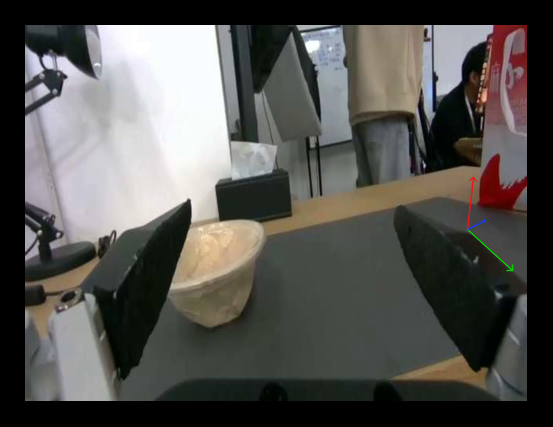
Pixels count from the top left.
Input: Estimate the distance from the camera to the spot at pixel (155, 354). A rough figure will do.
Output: roughly 30 centimetres
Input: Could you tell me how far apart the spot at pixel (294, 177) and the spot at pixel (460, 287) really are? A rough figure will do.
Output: roughly 292 centimetres
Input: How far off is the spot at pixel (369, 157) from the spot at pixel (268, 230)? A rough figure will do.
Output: roughly 92 centimetres
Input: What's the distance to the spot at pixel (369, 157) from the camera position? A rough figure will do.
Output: roughly 135 centimetres
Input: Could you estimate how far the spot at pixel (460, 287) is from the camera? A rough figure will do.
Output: roughly 9 centimetres
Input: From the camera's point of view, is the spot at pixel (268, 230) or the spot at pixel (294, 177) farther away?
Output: the spot at pixel (294, 177)
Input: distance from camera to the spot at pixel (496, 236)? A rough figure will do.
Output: roughly 43 centimetres
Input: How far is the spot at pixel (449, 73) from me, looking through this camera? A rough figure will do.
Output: roughly 302 centimetres
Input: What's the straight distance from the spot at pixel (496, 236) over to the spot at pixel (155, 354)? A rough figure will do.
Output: roughly 55 centimetres
